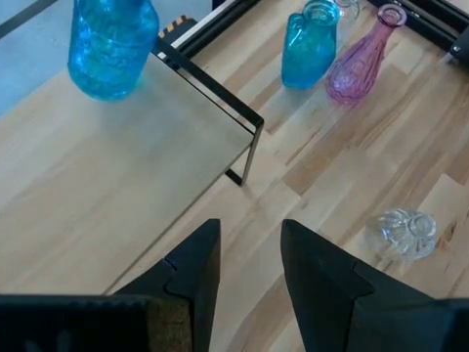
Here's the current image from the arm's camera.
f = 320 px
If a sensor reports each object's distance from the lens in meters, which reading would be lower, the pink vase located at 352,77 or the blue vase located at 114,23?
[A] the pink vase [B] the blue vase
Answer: B
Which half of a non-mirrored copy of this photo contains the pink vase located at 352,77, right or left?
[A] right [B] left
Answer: A
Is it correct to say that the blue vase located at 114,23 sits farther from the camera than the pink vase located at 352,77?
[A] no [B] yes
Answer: A
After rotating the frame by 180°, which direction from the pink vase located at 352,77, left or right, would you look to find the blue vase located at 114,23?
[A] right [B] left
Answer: A
